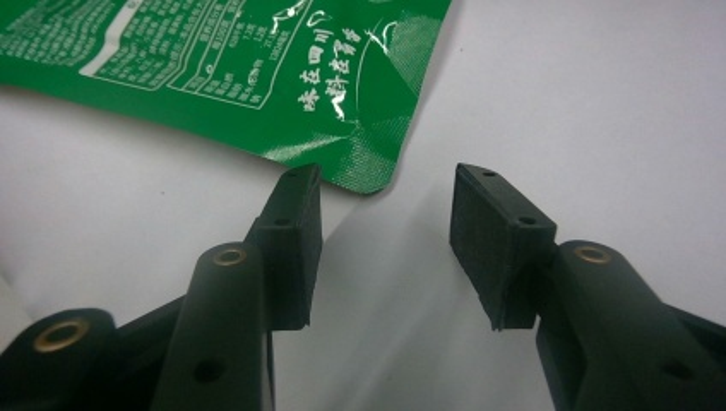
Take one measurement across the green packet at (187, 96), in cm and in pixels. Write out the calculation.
Actual size ≈ 12.9 cm
Edge pixels: (59, 96), (416, 96)
Size in the image = 416 - 59 = 357 px
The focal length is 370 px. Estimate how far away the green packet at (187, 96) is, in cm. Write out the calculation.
Distance from the camera = focal length × actual size / size in the image = 370 × 12.9 / 357 = 13.4 cm
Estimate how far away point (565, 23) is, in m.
0.154
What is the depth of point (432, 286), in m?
0.106
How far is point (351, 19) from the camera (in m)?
0.141
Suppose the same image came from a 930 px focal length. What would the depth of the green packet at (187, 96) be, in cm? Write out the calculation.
Distance from the camera = focal length × actual size / size in the image = 930 × 12.9 / 357 = 33.6 cm
